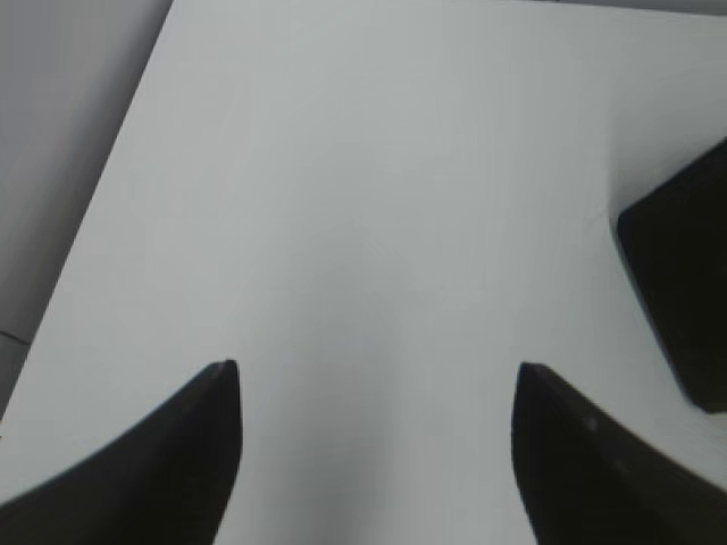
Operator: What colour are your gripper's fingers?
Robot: Black.
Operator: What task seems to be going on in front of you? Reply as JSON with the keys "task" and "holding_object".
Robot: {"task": "unclear; the open gripper is over a mostly empty surface", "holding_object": false}
Operator: Is it the bare white table at (x=342, y=206) or the spot at pixel (x=531, y=354) that's farther from the camera? Answer in a sentence.
Robot: The bare white table at (x=342, y=206) sits farther back.
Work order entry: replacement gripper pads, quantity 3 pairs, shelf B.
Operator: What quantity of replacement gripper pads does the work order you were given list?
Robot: 3 pairs
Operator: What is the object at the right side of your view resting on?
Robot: It is resting on the pale, flat surface.
Operator: how far away is the spot at (x=683, y=308) from the camera in this shot
Tell me briefly.
Robot: Looks like 0.348m.
